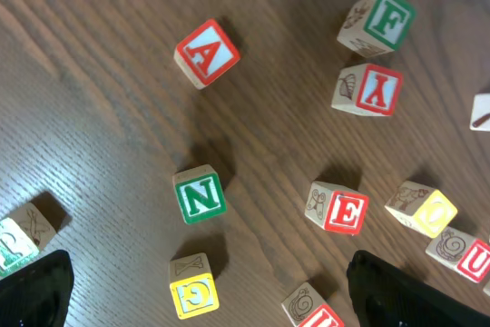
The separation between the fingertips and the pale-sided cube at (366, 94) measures seventeen centimetres.
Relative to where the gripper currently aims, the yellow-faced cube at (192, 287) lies one centimetre left and ten centimetres down.
